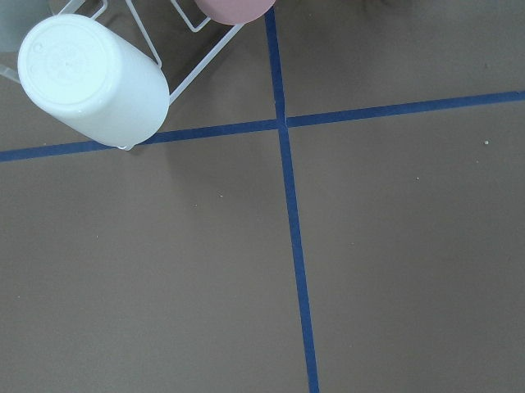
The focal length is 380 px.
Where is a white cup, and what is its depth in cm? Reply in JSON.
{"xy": [80, 73], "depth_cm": 20.8}
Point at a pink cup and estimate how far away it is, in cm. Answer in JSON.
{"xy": [239, 12], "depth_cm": 30.0}
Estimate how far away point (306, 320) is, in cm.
37.8
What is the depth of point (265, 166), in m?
0.372
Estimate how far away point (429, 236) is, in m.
0.377
